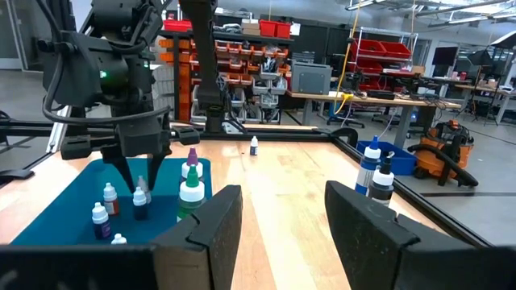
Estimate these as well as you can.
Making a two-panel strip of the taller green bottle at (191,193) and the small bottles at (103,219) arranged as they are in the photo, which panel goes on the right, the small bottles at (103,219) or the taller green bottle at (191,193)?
The taller green bottle

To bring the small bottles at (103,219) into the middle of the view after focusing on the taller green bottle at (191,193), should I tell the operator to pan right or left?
Left

